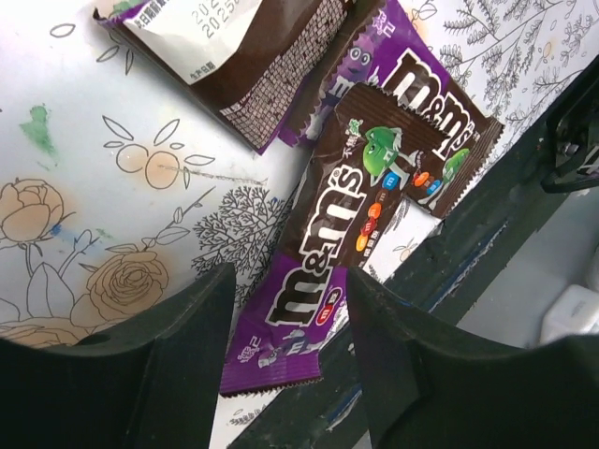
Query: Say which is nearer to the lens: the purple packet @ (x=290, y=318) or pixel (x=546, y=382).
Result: pixel (x=546, y=382)
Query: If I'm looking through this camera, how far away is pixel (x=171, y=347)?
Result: 2.9 inches
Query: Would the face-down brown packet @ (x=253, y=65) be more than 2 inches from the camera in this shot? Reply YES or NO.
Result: YES
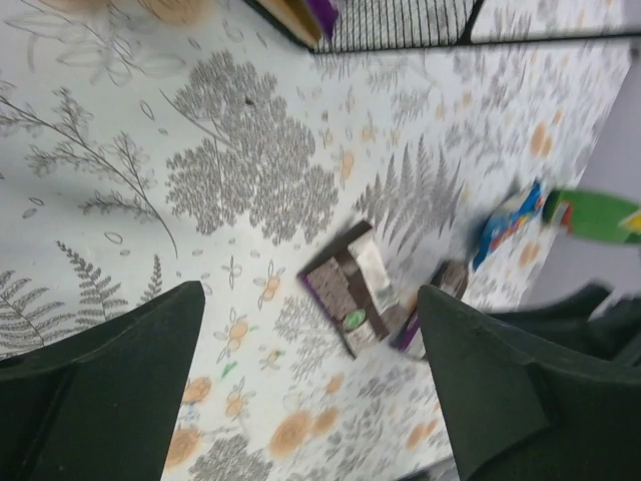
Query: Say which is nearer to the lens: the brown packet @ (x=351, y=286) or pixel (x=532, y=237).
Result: the brown packet @ (x=351, y=286)
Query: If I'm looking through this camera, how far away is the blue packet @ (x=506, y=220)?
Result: 16.5 inches
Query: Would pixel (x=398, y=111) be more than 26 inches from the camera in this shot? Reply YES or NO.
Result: NO
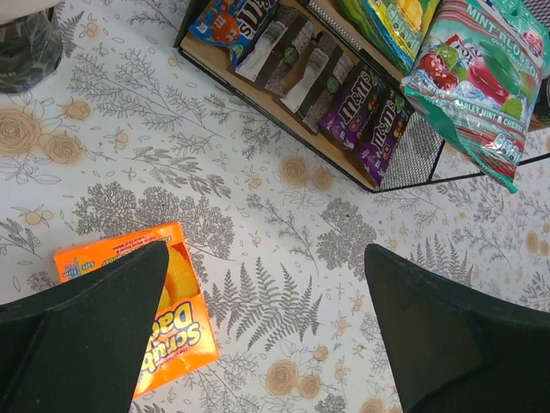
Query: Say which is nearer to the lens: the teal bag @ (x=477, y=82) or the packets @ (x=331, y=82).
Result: the teal bag
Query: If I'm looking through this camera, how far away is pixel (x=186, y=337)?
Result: 11.9 inches
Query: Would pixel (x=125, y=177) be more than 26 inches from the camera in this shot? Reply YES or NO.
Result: NO
